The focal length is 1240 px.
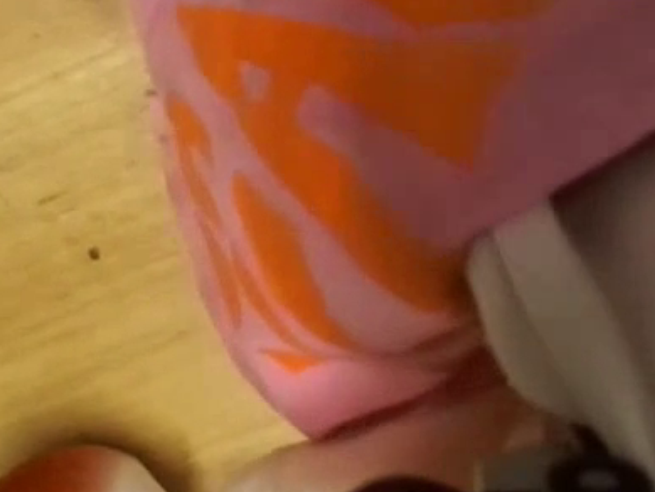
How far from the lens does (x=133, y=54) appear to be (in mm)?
397

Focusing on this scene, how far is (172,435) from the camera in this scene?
46.1cm

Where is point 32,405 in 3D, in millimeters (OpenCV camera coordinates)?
(-108, 59, 461)

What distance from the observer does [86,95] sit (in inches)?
15.94

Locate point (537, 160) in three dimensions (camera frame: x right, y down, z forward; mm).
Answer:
(26, -11, 154)

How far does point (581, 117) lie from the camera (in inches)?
6.05

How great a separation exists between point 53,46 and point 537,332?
0.937 ft

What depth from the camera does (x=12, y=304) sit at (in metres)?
0.443

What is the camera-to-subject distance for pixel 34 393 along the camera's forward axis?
458 millimetres

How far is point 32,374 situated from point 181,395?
0.178ft

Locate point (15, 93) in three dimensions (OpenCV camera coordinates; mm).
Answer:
(-100, -49, 407)

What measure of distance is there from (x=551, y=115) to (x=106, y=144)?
0.908ft

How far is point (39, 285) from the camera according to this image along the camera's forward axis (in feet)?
1.439

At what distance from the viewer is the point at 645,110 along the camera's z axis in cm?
15.3

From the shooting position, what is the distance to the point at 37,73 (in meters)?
0.404
